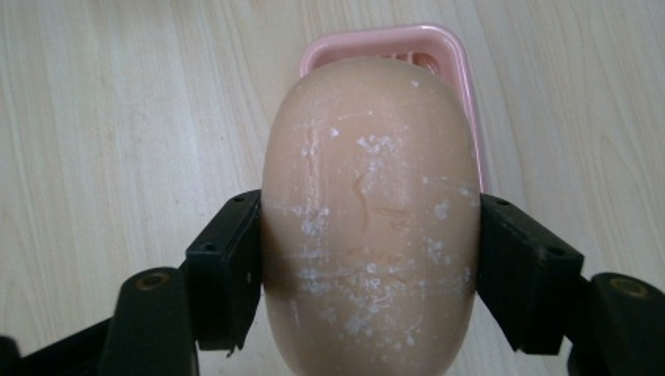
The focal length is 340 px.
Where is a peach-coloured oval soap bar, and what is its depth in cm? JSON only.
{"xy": [370, 215], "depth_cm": 7.2}
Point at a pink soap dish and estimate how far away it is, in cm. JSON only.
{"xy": [424, 44], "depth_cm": 17.4}
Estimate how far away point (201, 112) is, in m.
0.204
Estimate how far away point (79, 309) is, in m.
0.195
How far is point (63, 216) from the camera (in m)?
0.200
